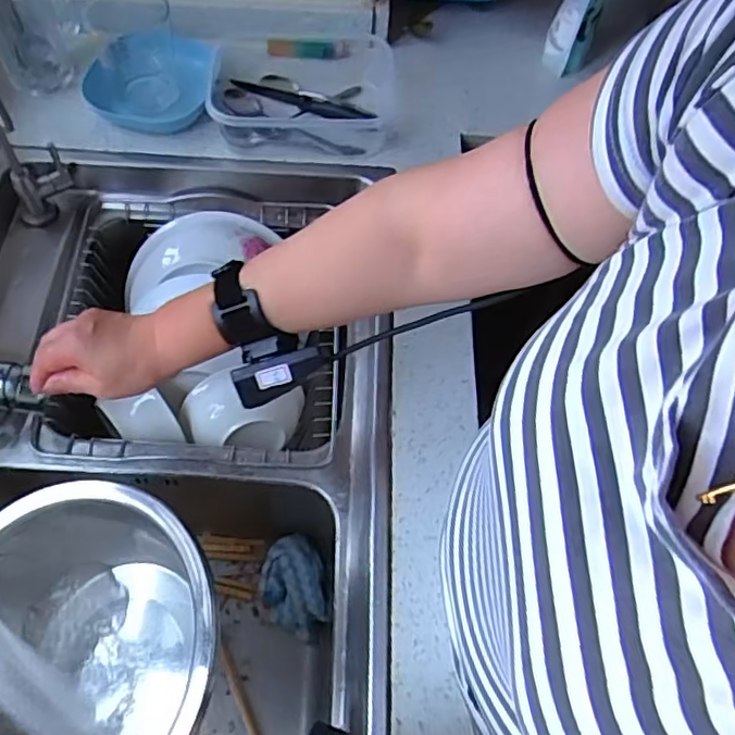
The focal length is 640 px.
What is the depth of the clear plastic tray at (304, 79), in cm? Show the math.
Edge pixels: (206, 98), (397, 98)
Physical span ≈ 21.8 cm
Span in pixels = 397 − 206 = 191 px
Distance = focal length × physical span ÷ span in pixels = 640 × 21.8 ÷ 191 = 73.0 cm
